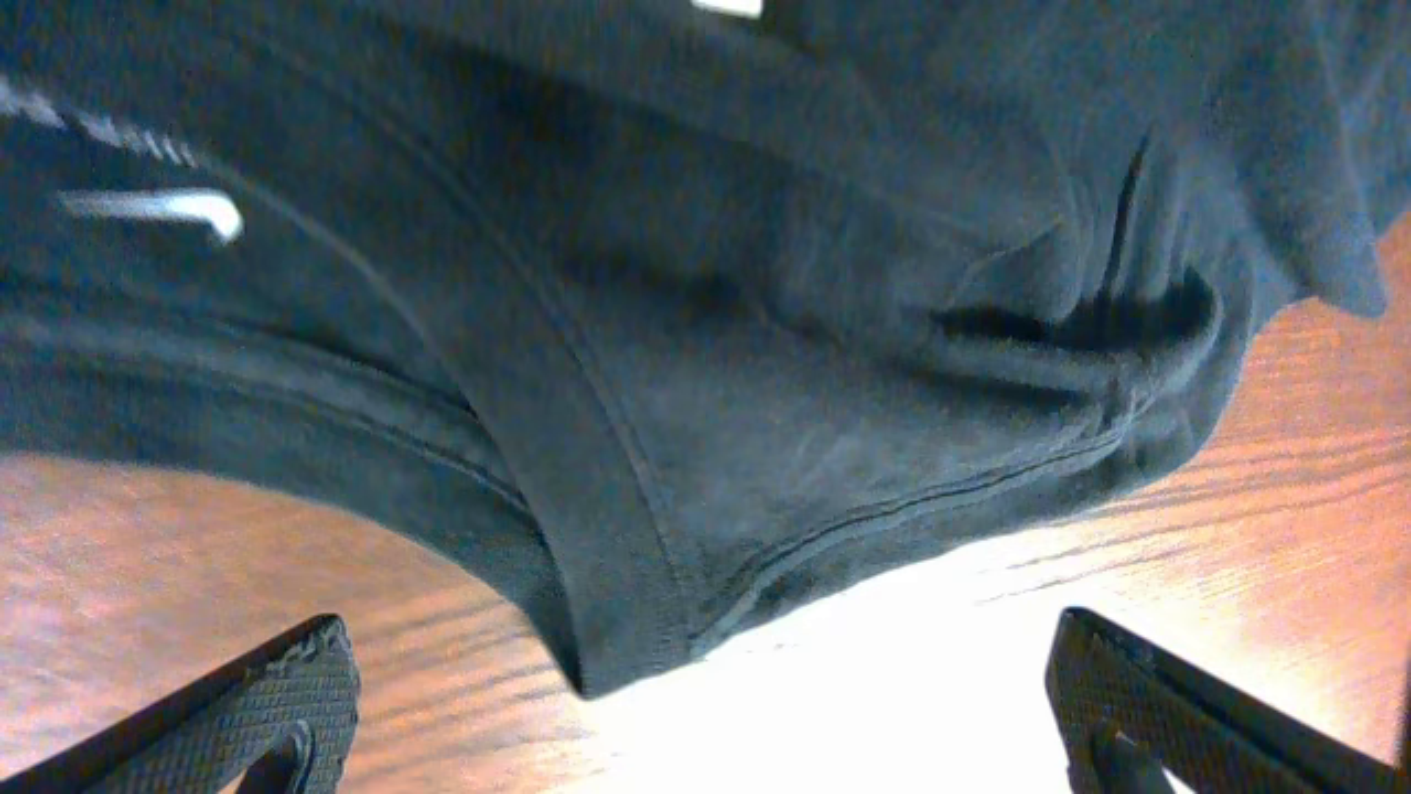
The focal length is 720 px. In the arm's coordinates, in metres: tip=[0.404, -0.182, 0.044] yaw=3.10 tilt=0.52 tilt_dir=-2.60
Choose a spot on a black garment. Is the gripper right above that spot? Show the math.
Black garment: at (713, 307)
Where the gripper would land: (589, 523)
Gap right in the image: about 0.026 m
Gap up in the image: about 0.042 m
Image right, in the arm's axes = (cos(yaw), sin(yaw)) = (cos(3.10), sin(3.10)) = (-0.999, 0.042)
Image up, in the arm's axes = (-sin(yaw), cos(yaw)) = (-0.042, -0.999)
Move = gap right * image right + gap up * image up = 0.026 * (-0.999, 0.042) + 0.042 * (-0.042, -0.999) = (-0.028, -0.041) m
Target = tip + move = (0.404, -0.182) + (-0.028, -0.041) = (0.376, -0.223) m
Distance to move = sqrt((-0.028)^2 + (-0.041)^2) = 0.050 m
Lined up (within 0.02 m)? 0.050 >= 0.02, so no
